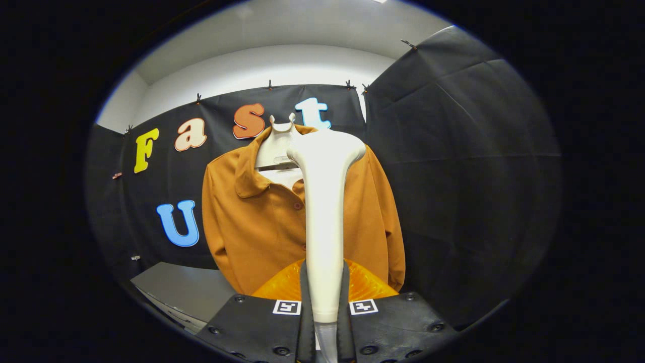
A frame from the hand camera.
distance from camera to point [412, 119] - 0.66 m
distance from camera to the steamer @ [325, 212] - 0.12 m
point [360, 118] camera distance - 1.07 m
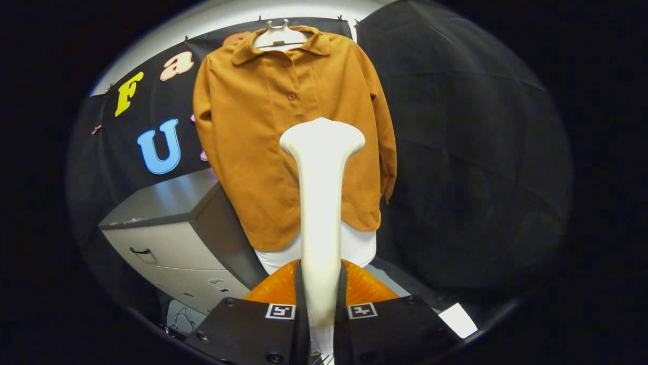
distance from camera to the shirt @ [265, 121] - 0.32 m
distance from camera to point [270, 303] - 0.06 m
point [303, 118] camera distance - 0.34 m
